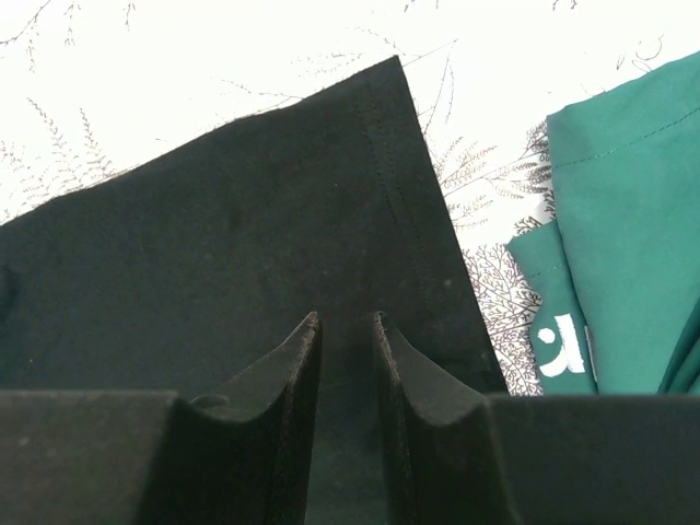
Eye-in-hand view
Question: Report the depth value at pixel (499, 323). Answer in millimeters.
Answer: The range from the camera to pixel (499, 323) is 187 millimeters.

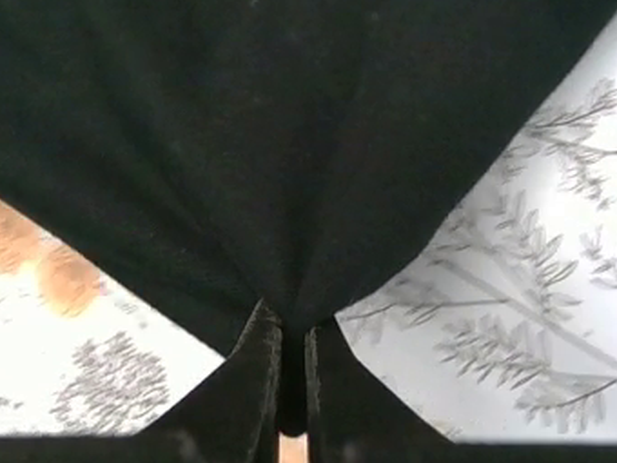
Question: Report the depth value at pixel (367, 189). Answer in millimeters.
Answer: The range from the camera to pixel (367, 189) is 173 millimeters.

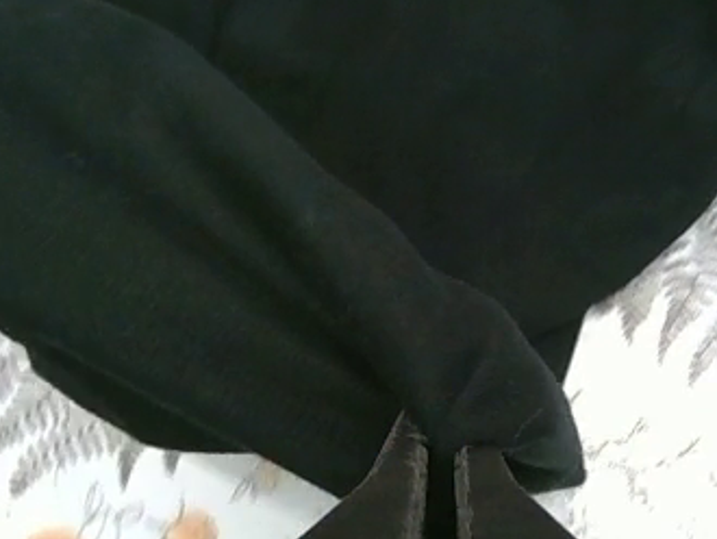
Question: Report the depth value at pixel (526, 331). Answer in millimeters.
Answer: The range from the camera to pixel (526, 331) is 293 millimeters.

